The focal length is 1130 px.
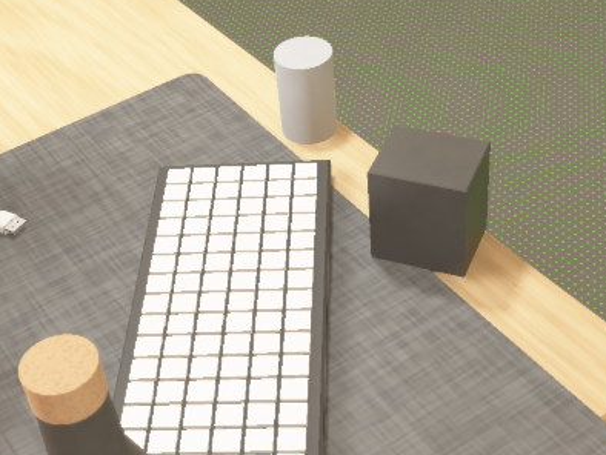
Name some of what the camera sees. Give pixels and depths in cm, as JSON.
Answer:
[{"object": "keyboard", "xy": [236, 366], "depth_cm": 69.1}, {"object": "box", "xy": [428, 199], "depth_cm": 72.3}]

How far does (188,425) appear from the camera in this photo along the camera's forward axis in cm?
65.9

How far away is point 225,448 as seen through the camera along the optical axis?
64.4 cm

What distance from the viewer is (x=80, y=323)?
0.754 meters

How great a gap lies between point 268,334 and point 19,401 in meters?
0.164

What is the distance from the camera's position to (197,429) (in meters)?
0.660

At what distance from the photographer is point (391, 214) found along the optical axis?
0.745m

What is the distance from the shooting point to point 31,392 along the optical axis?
0.405 m

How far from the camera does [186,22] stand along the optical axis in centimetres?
103.5

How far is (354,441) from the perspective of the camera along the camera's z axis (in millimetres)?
662

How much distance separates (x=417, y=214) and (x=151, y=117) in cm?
28.6

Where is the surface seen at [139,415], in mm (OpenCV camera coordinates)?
(-98, 113, 668)

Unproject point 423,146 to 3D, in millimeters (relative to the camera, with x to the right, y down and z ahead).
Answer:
(79, -53, 744)
